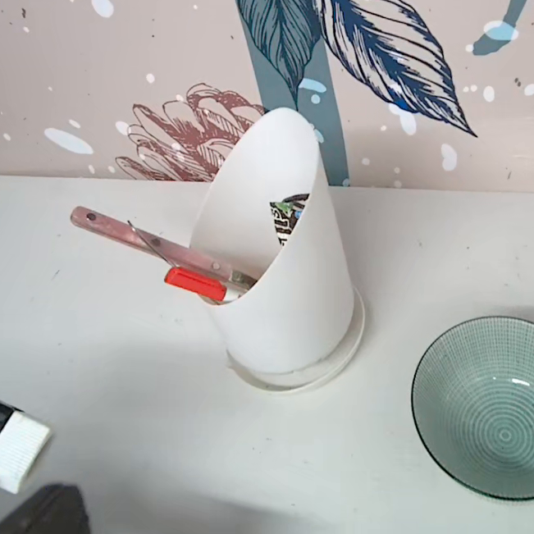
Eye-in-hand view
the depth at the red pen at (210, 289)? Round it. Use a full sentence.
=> From the viewpoint of this photo, the red pen at (210, 289) is 39 cm away.
